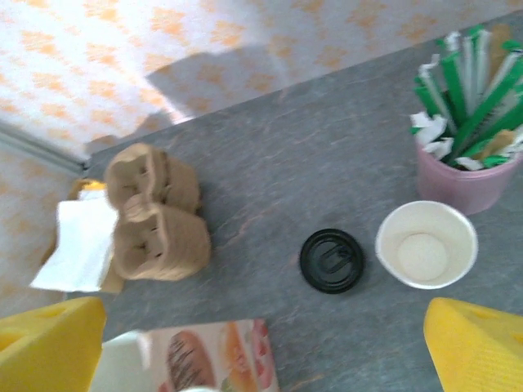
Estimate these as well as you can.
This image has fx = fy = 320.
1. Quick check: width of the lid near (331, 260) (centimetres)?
Just about 8.9 centimetres.
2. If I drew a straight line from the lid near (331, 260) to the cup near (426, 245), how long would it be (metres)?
Somewhere around 0.128 metres.
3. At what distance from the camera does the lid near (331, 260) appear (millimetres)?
461 millimetres or so.
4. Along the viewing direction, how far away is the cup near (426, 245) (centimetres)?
I'd say 40.6 centimetres.
